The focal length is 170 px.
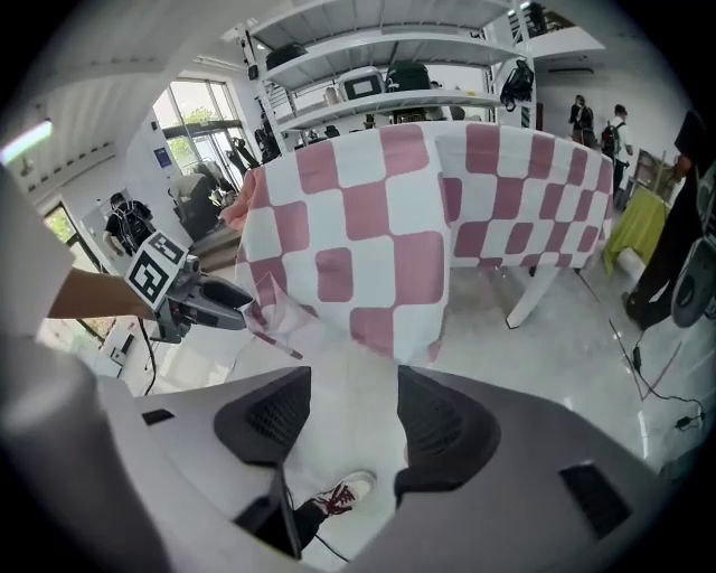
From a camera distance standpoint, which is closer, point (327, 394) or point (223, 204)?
point (327, 394)

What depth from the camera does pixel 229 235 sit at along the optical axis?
198.1 centimetres

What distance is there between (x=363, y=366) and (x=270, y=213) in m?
0.64

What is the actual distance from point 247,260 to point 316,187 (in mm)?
194

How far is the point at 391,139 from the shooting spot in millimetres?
207

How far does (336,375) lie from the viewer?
0.67 metres

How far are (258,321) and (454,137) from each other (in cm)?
43.3

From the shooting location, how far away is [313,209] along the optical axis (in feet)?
0.88

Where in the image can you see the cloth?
[403, 213]

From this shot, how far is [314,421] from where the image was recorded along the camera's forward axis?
56.6cm

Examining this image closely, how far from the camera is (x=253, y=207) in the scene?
27.7 cm

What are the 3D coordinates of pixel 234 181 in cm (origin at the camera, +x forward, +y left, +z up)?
(393.3, 359.9, 301.0)

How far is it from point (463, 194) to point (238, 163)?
3615mm

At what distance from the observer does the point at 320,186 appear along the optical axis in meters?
0.25

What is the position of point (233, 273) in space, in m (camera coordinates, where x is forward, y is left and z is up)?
(1.632, 1.354, 0.107)

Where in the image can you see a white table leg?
(537, 293)

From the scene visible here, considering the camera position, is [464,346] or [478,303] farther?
[478,303]

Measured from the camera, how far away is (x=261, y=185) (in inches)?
10.32

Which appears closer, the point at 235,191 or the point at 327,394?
the point at 327,394
